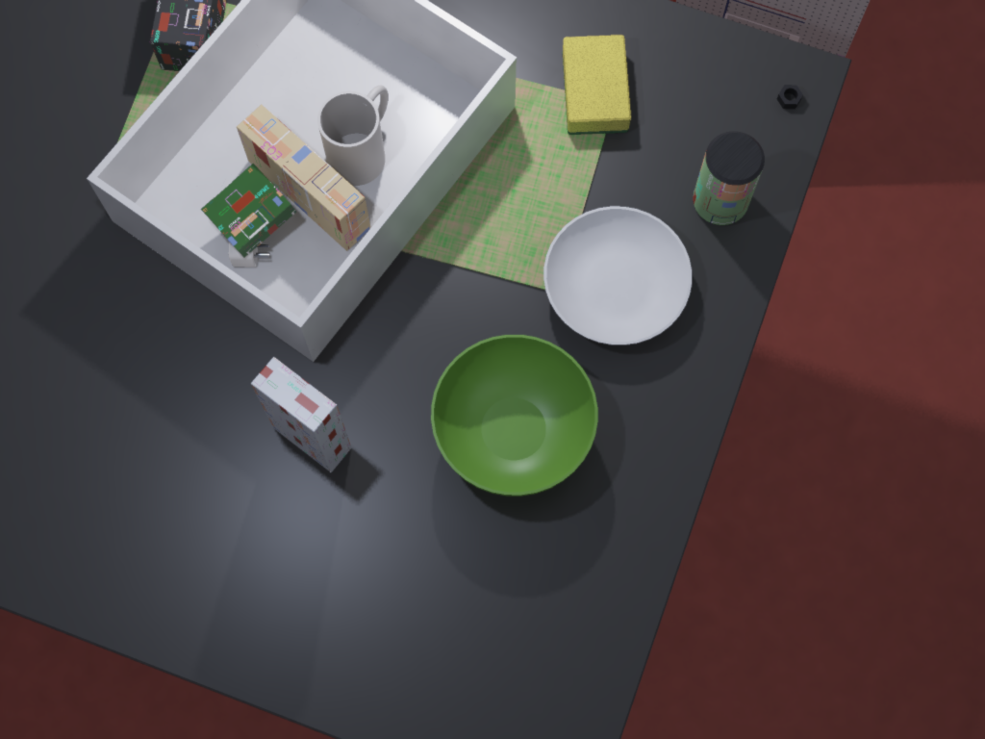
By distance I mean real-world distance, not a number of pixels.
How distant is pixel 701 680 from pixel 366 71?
4.035 feet

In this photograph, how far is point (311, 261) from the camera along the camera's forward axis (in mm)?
1804

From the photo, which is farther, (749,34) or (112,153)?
(749,34)

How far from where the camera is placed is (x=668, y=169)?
1.846 m

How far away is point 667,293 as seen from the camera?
178.3 cm

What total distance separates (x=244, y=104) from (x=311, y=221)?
176 mm

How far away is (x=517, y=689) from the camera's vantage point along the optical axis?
5.447ft

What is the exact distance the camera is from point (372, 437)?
174.6 cm

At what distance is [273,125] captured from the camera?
5.762ft

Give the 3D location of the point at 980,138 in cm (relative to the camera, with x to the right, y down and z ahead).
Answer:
(91.0, -43.1, 287.5)

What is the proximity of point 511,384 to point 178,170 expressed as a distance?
47.8 centimetres

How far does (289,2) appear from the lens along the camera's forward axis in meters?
1.867

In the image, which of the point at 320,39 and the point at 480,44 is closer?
the point at 480,44

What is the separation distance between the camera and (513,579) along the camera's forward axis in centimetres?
169.6

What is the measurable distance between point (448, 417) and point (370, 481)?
0.114 metres

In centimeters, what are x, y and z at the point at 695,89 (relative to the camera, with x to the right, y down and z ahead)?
(24.8, -34.0, 187.8)
